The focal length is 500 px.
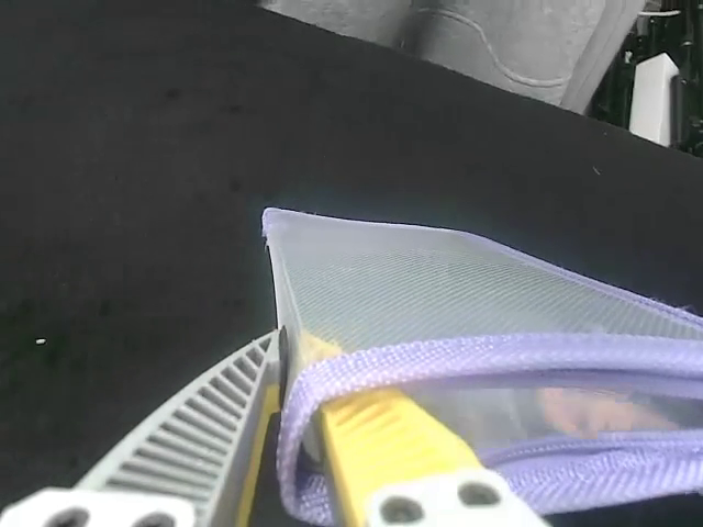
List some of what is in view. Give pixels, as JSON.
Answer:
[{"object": "pouch", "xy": [439, 286]}]

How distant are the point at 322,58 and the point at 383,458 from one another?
10.54 inches

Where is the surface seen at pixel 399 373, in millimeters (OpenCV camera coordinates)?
(12, 24, 101)

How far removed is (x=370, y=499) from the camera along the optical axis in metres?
0.074

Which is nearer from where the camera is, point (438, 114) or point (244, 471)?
point (244, 471)

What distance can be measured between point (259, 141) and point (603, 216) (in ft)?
0.695

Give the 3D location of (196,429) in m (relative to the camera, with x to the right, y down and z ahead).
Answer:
(-0.026, 0.031, 0.091)

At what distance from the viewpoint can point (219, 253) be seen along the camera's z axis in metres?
0.286

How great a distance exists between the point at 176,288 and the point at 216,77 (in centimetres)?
12.9

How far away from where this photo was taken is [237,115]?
0.982ft

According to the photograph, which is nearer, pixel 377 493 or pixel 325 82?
pixel 377 493

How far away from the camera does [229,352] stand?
0.273 m

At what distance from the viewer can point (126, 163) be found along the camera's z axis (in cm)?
29.4

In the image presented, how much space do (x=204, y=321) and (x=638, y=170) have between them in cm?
27.2

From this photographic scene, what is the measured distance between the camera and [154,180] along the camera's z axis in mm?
293

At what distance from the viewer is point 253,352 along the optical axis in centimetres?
11.9

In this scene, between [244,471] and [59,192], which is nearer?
[244,471]

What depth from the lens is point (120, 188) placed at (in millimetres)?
290
